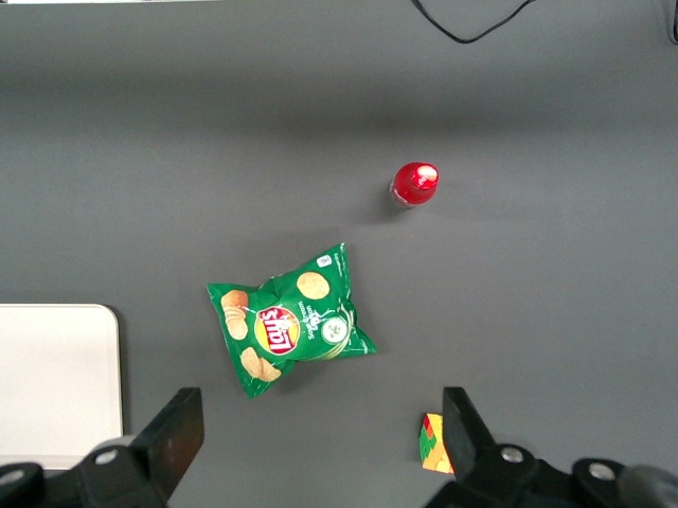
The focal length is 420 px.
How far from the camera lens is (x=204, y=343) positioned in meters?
0.602

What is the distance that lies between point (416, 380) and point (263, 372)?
21.7 centimetres

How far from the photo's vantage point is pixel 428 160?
0.582 metres

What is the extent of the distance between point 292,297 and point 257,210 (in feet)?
0.484

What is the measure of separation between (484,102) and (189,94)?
1.335 feet

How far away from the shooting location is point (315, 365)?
59.9cm

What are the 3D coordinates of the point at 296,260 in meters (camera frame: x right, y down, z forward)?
(-0.069, 0.014, 0.593)

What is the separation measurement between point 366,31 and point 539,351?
19.87 inches

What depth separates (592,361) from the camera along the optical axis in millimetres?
593

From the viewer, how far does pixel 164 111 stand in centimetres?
58.6

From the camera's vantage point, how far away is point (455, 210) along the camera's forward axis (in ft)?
1.915

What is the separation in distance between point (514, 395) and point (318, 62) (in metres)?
0.539

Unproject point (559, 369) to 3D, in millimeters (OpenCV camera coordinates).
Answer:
(301, 168, 594)

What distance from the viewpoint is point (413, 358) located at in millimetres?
594

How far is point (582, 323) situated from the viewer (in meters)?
0.590

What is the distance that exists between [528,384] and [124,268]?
0.592 meters

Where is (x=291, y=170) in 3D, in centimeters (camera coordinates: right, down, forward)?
(-7.5, -11.2, 58.8)

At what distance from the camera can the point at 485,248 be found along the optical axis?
1.919 ft
